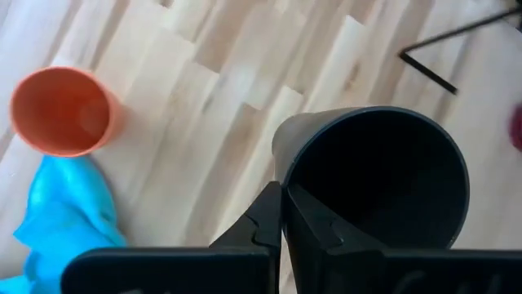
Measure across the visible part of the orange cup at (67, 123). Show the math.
True size: about 7.8 cm
Edge pixels: (67, 67), (67, 156)
Size in the image = 156 - 67 = 89 px
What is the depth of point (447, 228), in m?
0.108
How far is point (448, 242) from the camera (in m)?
0.105
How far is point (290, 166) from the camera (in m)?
0.099
